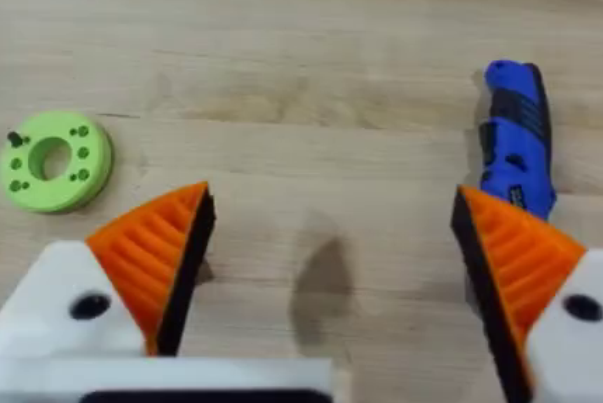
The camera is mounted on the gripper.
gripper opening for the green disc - 9 cm.
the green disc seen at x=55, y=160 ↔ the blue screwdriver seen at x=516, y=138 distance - 39 cm.
